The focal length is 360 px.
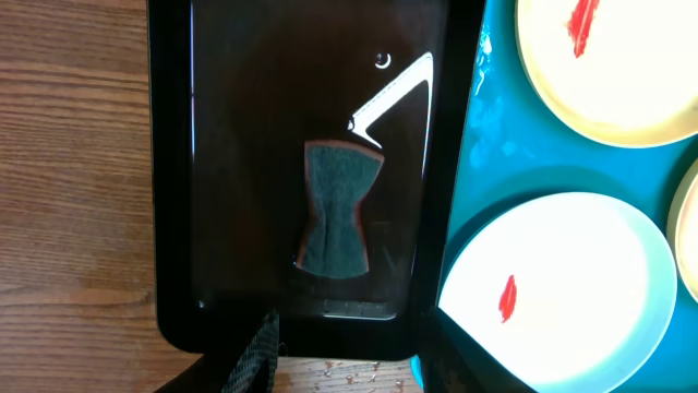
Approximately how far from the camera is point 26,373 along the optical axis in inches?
11.14

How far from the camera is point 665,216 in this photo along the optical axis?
0.28 meters

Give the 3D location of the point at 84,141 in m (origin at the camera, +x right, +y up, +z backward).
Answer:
(-0.186, 0.039, -0.245)

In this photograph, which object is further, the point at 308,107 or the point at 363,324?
the point at 363,324

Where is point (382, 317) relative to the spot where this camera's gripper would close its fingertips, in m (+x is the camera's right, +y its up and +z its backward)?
(0.026, -0.063, -0.191)

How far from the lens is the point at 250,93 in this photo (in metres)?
0.24

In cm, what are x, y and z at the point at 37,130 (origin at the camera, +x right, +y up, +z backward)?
(-21.6, 4.6, -24.2)

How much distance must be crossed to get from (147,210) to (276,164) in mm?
101

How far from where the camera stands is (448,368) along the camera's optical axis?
0.07m

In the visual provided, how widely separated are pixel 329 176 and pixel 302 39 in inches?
3.68

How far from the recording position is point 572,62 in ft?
0.80

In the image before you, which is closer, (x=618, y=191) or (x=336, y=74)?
(x=336, y=74)

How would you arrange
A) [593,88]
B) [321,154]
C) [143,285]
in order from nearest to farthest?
[321,154]
[593,88]
[143,285]

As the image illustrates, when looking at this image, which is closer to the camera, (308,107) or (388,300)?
(308,107)

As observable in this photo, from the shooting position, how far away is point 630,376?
287 millimetres

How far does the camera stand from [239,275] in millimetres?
271

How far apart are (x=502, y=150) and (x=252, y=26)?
0.637ft

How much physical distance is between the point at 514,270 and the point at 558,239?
0.136 feet

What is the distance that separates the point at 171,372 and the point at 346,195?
21.2cm

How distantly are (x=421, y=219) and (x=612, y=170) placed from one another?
15.0 centimetres

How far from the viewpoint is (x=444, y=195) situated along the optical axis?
23.6 centimetres

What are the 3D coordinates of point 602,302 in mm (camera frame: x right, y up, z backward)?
(208, -87, -289)

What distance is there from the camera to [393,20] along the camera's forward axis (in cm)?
23.6

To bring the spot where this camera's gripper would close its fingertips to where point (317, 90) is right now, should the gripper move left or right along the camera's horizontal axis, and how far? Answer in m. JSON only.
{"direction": "left", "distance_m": 0.022}

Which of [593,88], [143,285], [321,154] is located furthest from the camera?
[143,285]

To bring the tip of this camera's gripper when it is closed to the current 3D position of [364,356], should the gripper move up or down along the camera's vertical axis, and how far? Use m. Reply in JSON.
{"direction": "down", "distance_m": 0.080}

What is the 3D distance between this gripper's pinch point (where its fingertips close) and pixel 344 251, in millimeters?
151
